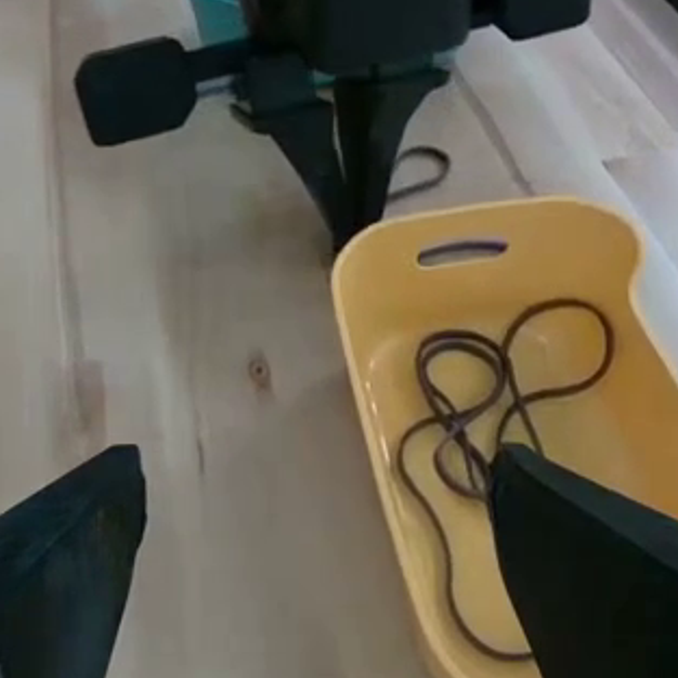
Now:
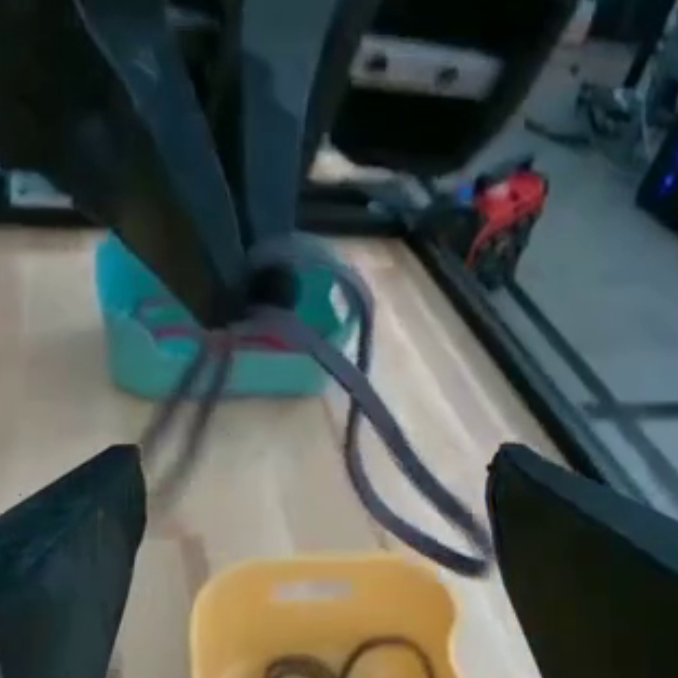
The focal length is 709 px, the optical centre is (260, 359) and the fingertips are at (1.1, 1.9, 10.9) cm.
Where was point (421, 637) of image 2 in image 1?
[594, 293]
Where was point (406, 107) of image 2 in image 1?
out of view
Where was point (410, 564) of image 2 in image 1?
[581, 204]
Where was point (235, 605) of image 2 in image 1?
[379, 271]
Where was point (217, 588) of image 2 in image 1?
[358, 250]
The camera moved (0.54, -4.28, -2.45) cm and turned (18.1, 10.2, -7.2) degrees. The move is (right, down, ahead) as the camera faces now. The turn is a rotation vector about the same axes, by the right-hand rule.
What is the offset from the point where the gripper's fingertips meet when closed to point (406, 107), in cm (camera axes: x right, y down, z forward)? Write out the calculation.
In image 1: out of view, so can't triangulate
Estimated depth ≈ 18.8 cm
Right of the camera = (x − centre x) × depth ÷ focal length = (406 − 260) × 18.8 ÷ 709 = 3.9 cm
Down from the camera = (y − centre y) × depth ÷ focal length = (107 − 359) × 18.8 ÷ 709 = -6.7 cm
Offset = (right, down, depth) − fingertips = (3.9, -6.7, 18.8) − (1.1, 1.9, 10.9) = (2.8, -8.6, 7.9) cm
Between the fingers? no
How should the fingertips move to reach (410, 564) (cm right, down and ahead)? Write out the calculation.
In image 1: (581, 204)
Lens distortion: small
Without the rotation = (581, 204) rotated by (-18.1, -10.2, 7.2) degrees = (438, 464)
Disparity in y = 464 − 564 = -100 px
Pixels from centre = 464 − 359 = 105 px
Depth = (focal length × move down − pixels from centre × move ahead) ÷ disparity = (709 × (-4.28) − 105 × (-2.45)) ÷ (-100) = (-3034.52 − (-257.25)) ÷ (-100) = -2777.27 ÷ (-100) = 27.8 cm
Right of the camera = (x − centre x) × depth ÷ focal length = (410 − 260) × 27.8 ÷ 709 = 5.9 cm
Down from the camera = (y − centre y) × depth ÷ focal length = (564 − 359) × 27.8 ÷ 709 = 8.0 cm
Offset = (right, down, depth) − fingertips = (5.9, 8.0, 27.8) − (1.1, 1.9, 10.9) = (4.8, 6.1, 16.9) cm
Between the fingers? no
